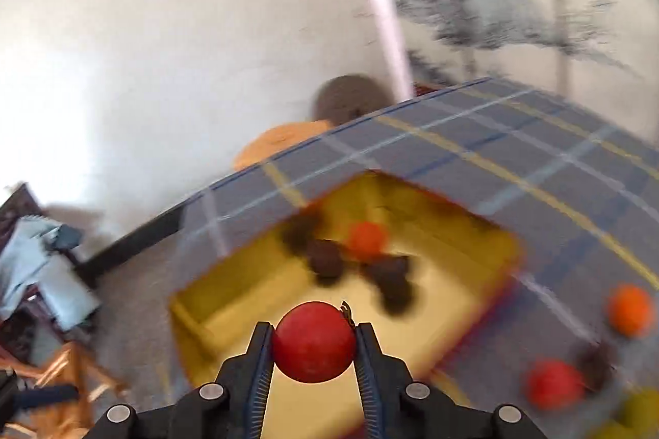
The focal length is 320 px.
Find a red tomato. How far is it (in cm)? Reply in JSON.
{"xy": [313, 340], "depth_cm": 10.1}
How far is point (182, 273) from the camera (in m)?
0.357
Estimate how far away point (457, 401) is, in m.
0.169
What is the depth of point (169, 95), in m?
1.335
